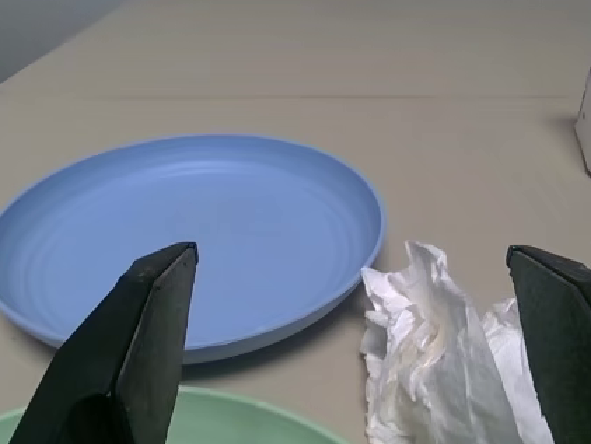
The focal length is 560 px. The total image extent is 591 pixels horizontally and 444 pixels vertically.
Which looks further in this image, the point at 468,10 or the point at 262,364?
the point at 468,10

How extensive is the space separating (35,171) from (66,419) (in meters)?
0.337

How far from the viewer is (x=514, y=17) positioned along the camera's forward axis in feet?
2.481

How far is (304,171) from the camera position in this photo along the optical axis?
12.81 inches

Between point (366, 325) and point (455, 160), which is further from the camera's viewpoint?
point (455, 160)

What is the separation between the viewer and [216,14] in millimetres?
813

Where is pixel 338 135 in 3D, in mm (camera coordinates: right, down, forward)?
(32, -66, 414)

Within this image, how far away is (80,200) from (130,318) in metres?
0.244

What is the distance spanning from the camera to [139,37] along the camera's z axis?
70.3 centimetres

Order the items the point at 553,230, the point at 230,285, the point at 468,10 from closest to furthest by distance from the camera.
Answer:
the point at 230,285 → the point at 553,230 → the point at 468,10

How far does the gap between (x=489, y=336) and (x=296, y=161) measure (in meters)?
0.183

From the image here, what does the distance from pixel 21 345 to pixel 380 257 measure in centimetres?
16.8

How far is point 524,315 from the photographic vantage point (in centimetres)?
11.1

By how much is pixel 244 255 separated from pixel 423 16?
62.1 centimetres

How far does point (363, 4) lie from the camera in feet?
2.794

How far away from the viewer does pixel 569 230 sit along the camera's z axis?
297 millimetres

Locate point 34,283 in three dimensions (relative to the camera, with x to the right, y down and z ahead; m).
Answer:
(-0.118, 0.028, 0.250)

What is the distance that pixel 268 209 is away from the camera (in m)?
0.309

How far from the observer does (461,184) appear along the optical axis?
345 mm

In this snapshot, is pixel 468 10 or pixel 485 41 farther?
pixel 468 10

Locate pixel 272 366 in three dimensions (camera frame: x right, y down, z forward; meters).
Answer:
(-0.009, 0.057, 0.219)

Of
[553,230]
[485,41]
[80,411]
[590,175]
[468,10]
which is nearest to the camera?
[80,411]

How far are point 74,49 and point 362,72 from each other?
359 mm
